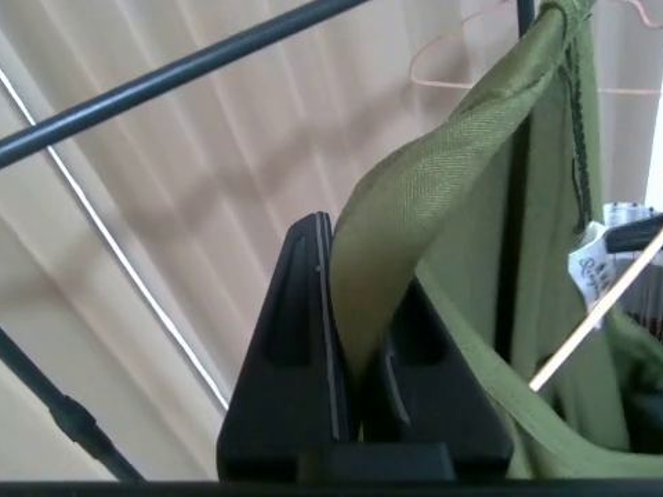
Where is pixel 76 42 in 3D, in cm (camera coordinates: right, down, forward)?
(-31.8, -25.8, 53.5)

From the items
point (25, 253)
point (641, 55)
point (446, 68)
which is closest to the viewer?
point (25, 253)

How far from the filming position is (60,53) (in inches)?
20.92

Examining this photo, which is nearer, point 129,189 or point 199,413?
point 129,189

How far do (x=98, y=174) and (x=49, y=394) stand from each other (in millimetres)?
301

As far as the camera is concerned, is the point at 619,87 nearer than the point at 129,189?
No

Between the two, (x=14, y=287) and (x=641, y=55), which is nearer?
(x=14, y=287)

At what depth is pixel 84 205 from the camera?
0.608 m

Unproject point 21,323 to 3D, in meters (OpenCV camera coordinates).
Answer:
(-0.463, 0.113, 0.635)

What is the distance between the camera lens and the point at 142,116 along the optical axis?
0.604m

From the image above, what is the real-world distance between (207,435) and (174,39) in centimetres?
73.4

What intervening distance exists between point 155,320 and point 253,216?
0.242 metres

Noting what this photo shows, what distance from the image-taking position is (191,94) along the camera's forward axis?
2.042ft

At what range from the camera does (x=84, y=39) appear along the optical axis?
53.8 cm

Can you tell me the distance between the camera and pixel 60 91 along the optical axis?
21.52 inches

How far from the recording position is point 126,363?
2.435 feet

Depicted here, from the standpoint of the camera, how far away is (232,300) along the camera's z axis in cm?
79.3

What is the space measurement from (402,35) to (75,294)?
66.2cm

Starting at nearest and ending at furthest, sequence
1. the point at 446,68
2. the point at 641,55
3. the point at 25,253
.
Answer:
1. the point at 25,253
2. the point at 446,68
3. the point at 641,55

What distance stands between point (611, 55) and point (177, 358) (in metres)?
1.122

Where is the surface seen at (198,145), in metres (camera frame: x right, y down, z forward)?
(-0.198, -0.153, 0.653)

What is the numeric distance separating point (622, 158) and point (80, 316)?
1.317 meters

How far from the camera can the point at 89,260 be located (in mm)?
641
